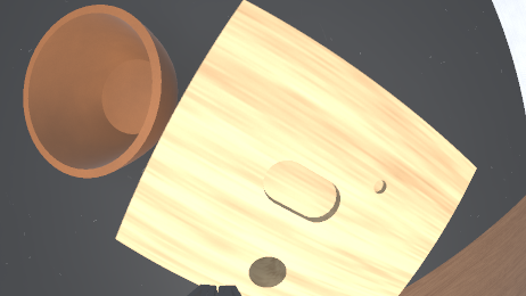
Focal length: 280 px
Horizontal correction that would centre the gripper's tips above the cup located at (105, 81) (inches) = 4.1
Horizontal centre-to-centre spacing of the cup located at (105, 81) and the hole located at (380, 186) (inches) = 6.3
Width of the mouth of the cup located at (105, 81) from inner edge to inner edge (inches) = 3.1
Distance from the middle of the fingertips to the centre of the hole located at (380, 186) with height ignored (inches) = 3.2
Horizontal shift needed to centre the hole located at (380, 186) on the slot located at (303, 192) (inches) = 1.6
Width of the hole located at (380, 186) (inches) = 0.3
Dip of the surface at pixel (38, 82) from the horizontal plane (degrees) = 89
